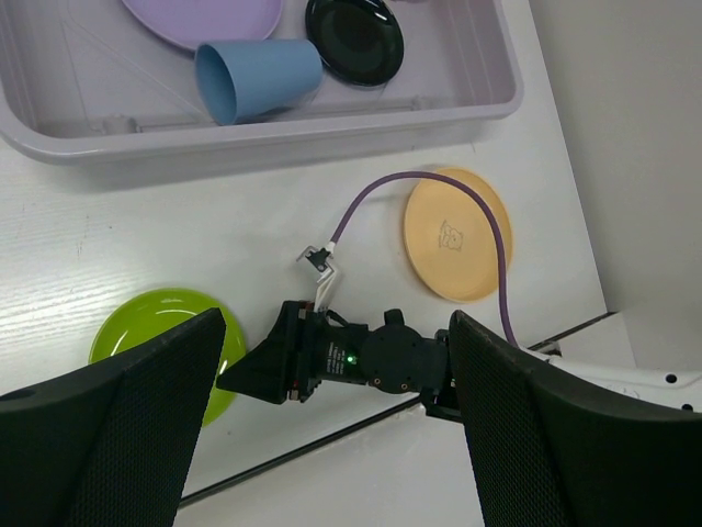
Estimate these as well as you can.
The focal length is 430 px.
As seen from the wrist camera, should the blue cup be pushed left or right so that it lines up with the gripper?
right
Image-space vertical direction of the green plate located at <151, 313> relative to the blue cup: up or down?
down
If the goal is alignment with the green plate located at <151, 313>, is the correct sideways move for the gripper right or left?
left
